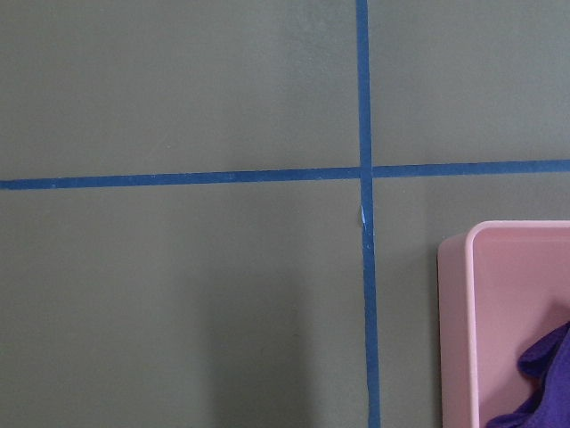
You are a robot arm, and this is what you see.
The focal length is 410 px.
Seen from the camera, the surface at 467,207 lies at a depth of 34.9 cm.
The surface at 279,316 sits 35.9 cm from the camera.
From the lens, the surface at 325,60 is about 37.0 cm away.
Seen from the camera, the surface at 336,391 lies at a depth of 35.0 cm.
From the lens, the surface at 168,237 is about 37.4 cm away.
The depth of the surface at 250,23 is 37.9 cm.
